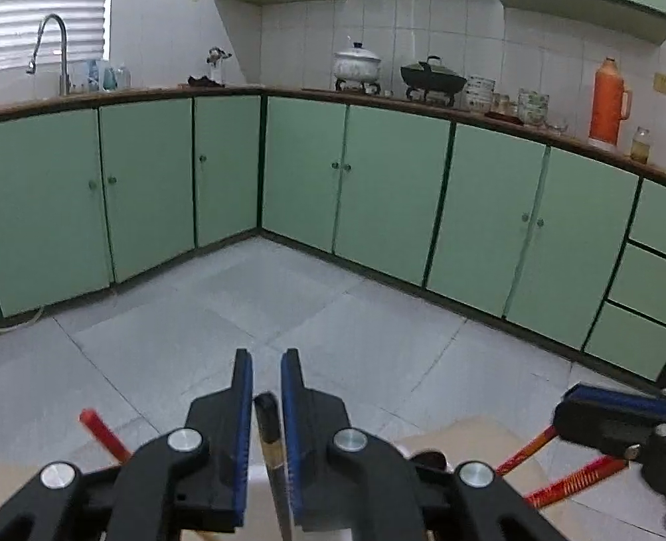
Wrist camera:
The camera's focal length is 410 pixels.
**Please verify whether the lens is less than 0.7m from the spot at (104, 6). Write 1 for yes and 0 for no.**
0

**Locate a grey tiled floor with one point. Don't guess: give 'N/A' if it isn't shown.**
(263, 294)

